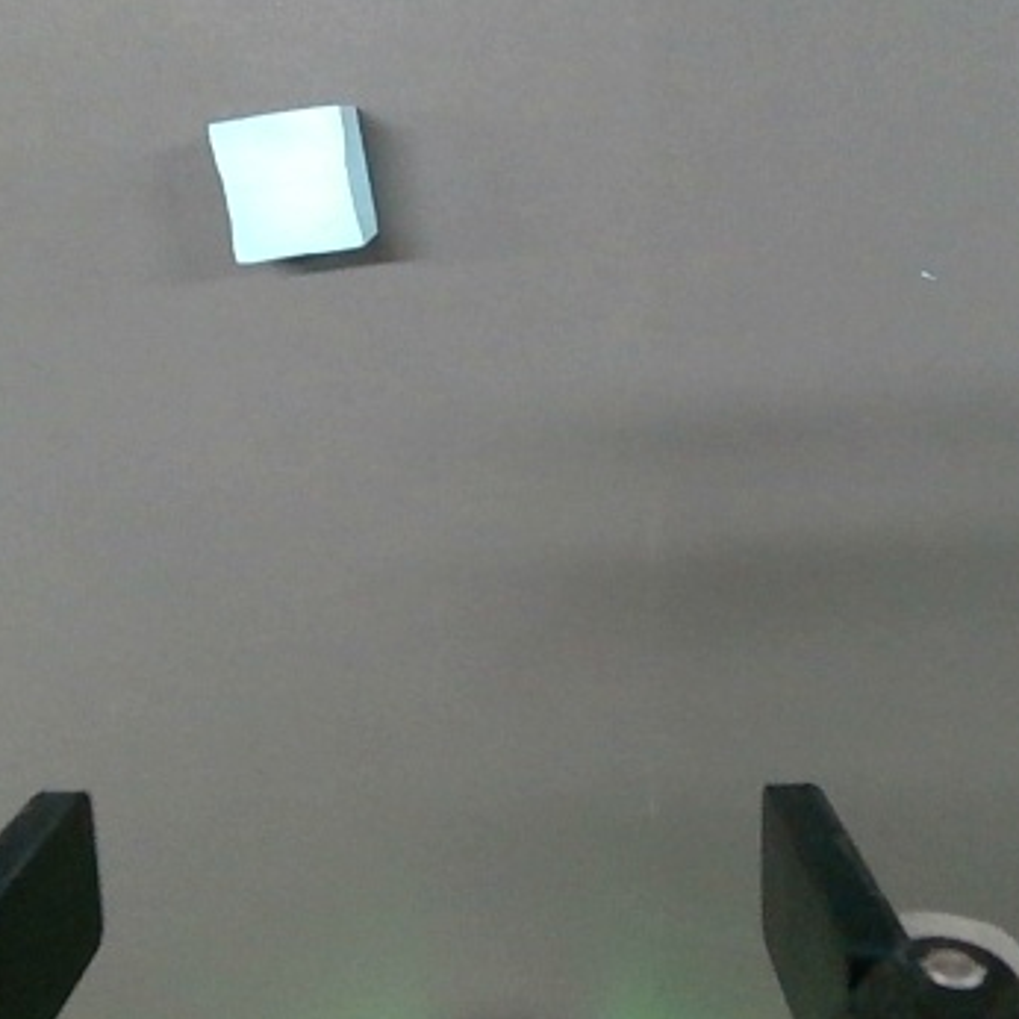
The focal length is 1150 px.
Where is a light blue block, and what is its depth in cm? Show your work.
Location: (298, 189)
Endpoints: (228, 195), (367, 171)
Span in the image = sqrt((367 - 228)^2 + (195 - 171)^2) = 141 px
Physical span ≈ 6.2 cm
Distance from the camera = focal length * physical span / span in the image = 1150 * 6.2 / 141 = 50.6 cm
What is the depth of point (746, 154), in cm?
54.9
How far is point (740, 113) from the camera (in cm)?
54.4
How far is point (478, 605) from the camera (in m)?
0.610
